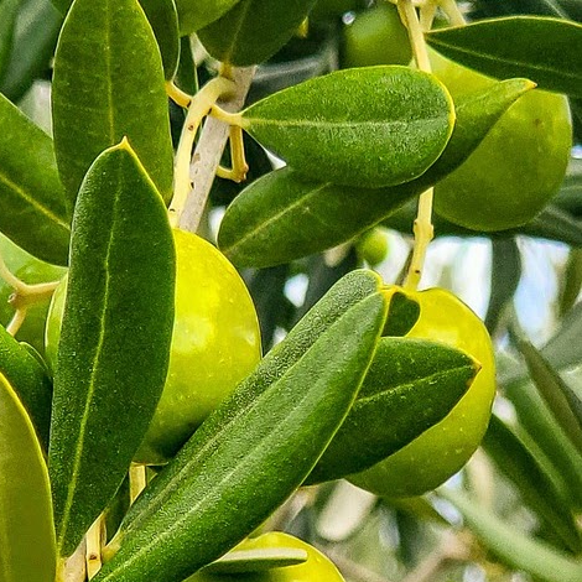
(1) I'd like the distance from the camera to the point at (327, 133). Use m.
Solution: 0.173 meters
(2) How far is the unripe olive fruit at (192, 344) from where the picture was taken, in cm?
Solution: 16.3 centimeters
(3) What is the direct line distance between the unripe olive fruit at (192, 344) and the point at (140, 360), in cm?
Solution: 1.2 centimeters
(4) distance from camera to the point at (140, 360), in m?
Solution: 0.152 meters
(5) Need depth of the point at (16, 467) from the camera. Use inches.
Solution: 5.4 inches
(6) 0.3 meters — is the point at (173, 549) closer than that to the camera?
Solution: yes
